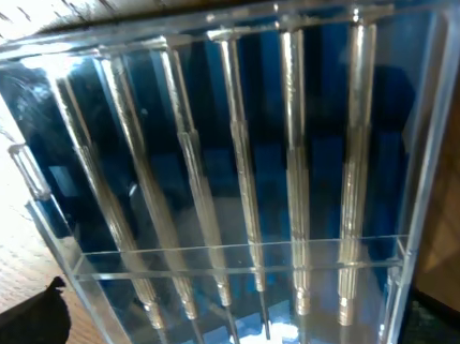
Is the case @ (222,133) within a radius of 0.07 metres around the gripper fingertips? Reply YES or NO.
YES.
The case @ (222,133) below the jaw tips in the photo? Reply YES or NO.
NO.
